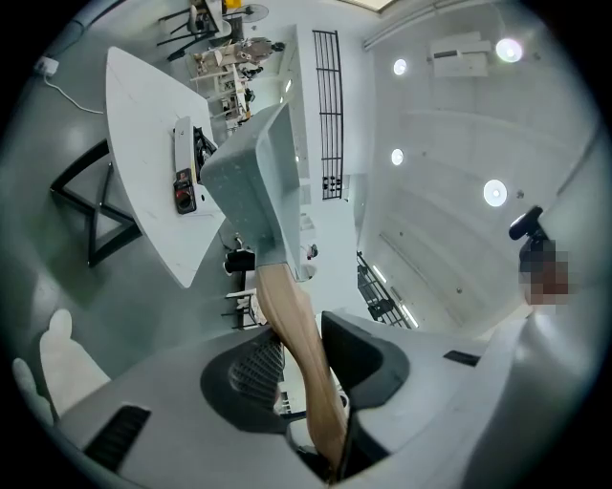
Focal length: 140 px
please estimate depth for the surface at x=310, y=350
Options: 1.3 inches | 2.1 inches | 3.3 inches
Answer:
3.3 inches
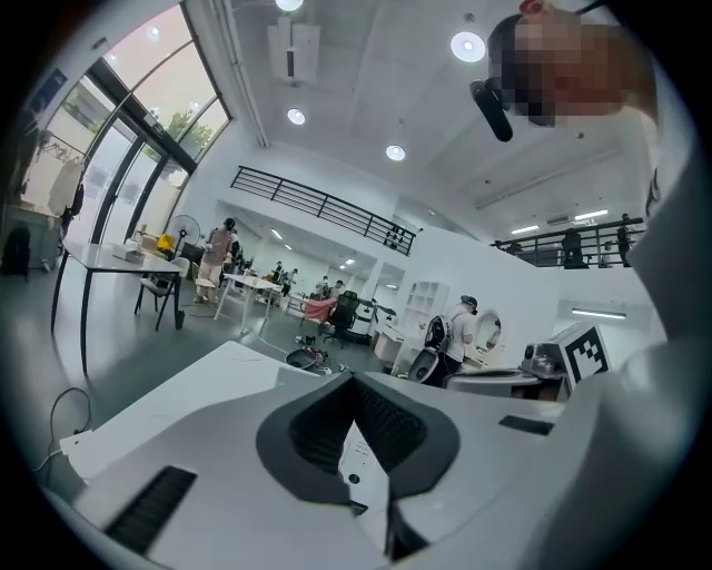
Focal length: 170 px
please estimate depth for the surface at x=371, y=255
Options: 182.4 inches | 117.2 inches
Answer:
182.4 inches
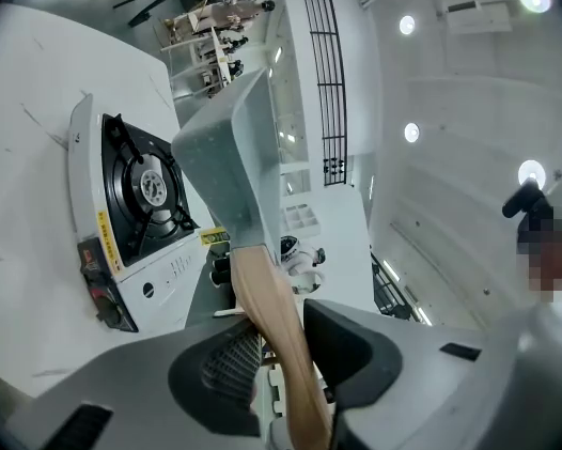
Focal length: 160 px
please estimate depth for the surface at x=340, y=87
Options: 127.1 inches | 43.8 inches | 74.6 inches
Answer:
127.1 inches
